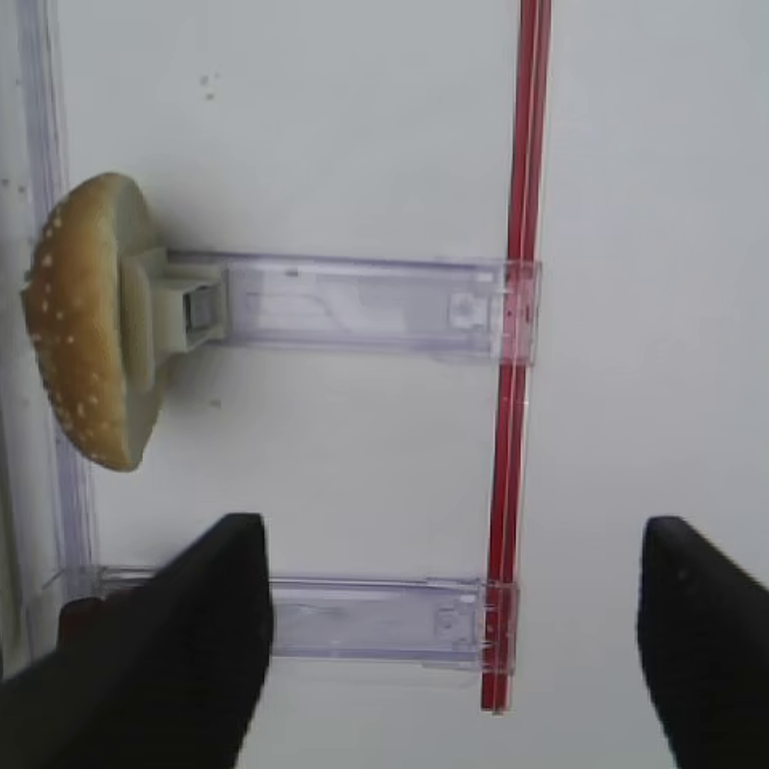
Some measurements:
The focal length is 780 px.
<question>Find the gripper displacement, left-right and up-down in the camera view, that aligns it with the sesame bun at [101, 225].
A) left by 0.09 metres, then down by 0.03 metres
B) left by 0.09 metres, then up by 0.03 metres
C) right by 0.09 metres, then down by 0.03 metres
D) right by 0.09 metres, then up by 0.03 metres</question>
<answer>B) left by 0.09 metres, then up by 0.03 metres</answer>
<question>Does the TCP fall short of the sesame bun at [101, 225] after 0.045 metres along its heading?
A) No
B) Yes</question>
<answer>B) Yes</answer>
